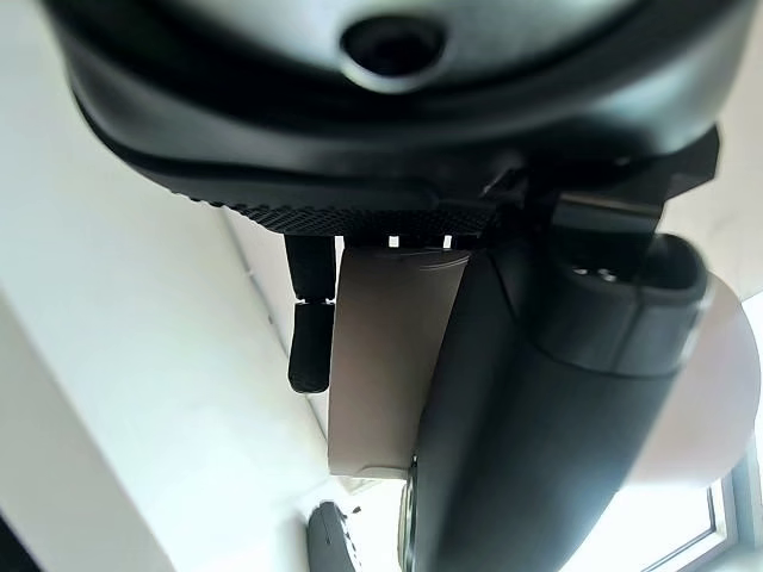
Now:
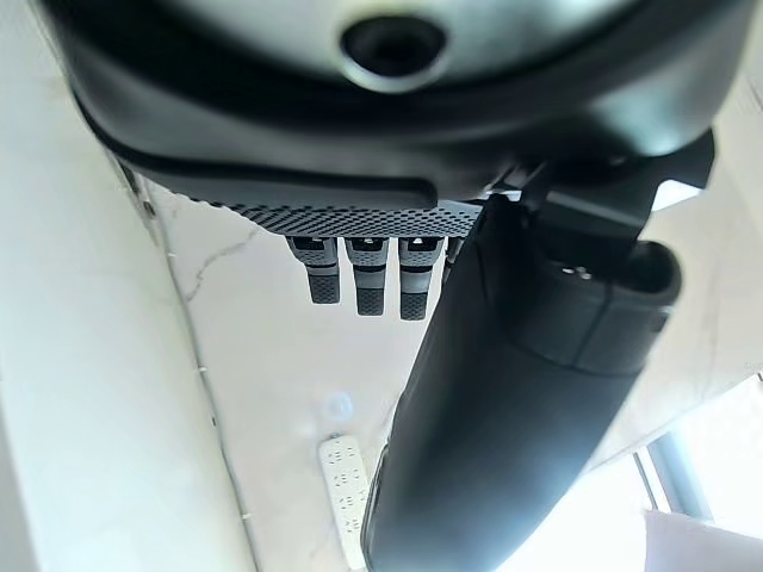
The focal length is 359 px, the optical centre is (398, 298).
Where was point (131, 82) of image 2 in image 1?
on the gripper
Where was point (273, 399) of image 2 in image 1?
hidden
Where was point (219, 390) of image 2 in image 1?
[265, 298]
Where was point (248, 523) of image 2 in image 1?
[310, 402]
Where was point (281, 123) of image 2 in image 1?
on the gripper
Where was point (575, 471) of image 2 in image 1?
on the gripper
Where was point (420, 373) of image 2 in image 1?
on the gripper
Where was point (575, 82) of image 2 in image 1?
on the gripper
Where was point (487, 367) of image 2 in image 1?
on the gripper
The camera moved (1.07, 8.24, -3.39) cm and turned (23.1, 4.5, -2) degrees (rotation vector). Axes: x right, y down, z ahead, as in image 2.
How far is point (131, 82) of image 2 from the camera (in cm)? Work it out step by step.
In image 1: it moves with the camera, so can't triangulate
Depth by eye ~ 4.4 cm
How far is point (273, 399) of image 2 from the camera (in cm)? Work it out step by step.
In image 1: hidden, so can't triangulate
Depth by eye ~ 62.6 cm
